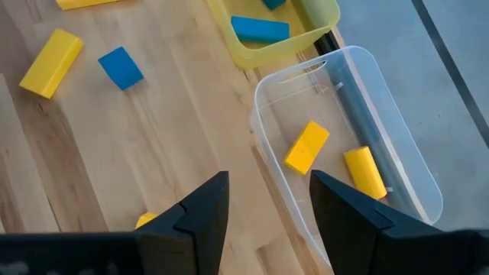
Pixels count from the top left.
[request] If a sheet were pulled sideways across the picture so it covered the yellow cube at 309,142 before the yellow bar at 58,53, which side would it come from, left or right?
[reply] right
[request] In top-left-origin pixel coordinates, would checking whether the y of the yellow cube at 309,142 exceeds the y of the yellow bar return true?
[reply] yes
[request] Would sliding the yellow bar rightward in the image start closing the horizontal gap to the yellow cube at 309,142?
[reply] yes
